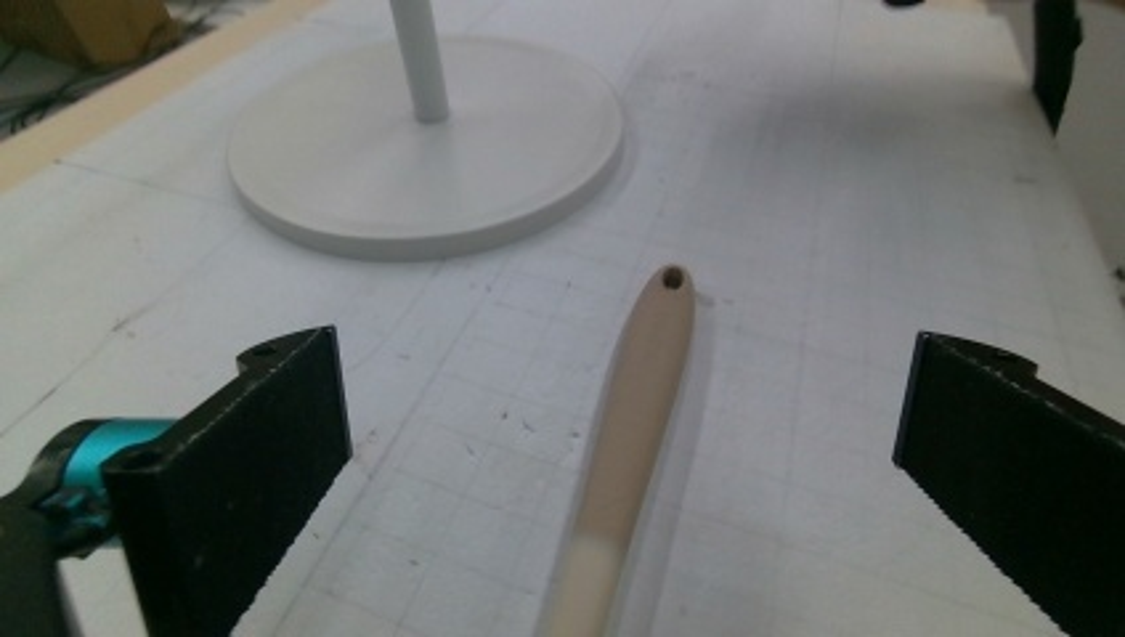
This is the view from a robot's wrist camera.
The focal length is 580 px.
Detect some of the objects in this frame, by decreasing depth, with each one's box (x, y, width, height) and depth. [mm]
- white round stand: [228, 37, 396, 223]; 284 mm
- beige wooden handle utensil: [541, 265, 154, 372]; 201 mm

